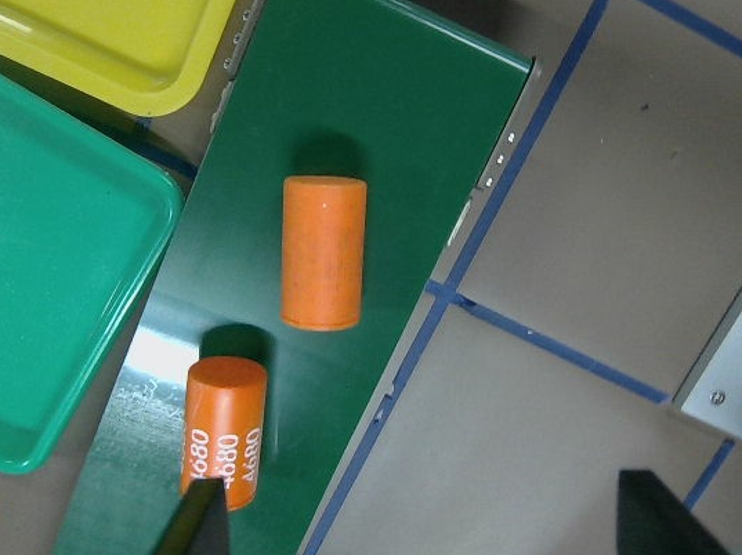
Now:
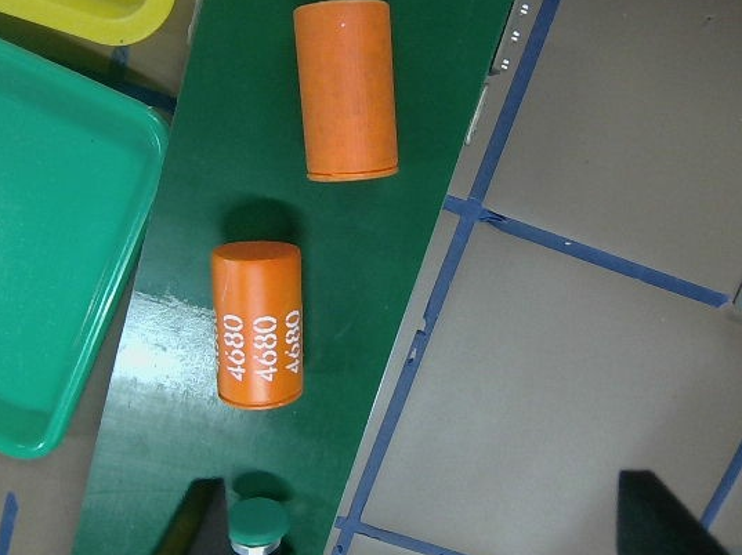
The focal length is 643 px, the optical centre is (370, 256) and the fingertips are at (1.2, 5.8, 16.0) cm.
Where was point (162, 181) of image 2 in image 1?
[171, 249]
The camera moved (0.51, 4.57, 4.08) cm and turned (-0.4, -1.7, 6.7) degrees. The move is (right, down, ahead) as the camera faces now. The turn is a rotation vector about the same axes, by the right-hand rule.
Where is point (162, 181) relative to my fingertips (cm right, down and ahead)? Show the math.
Same point in image 1: (171, 249)
Lens distortion: small
With the camera's turn undone = (171, 249) rotated by (0.4, 1.7, -6.7) degrees = (192, 267)
Disparity in y = 267 − 181 = 86 px
Pixels from centre = 267 − 256 = 11 px
Depth = (focal length × move down − pixels from centre × move ahead) ÷ disparity = (643 × 4.57 − 11 × 4.08) ÷ 86 = (2938.51 − 44.88) ÷ 86 = 2893.63 ÷ 86 = 33.6 cm
Right of the camera = (x − centre x) × depth ÷ focal length = (162 − 370) × 33.6 ÷ 643 = -10.9 cm
Down from the camera = (y − centre y) × depth ÷ focal length = (181 − 256) × 33.6 ÷ 643 = -3.9 cm
Offset = (right, down, depth) − fingertips = (-10.9, -3.9, 33.6) − (1.2, 5.8, 16.0) = (-12.1, -9.7, 17.6) cm
If I closed now, would that point be between the fingertips? no
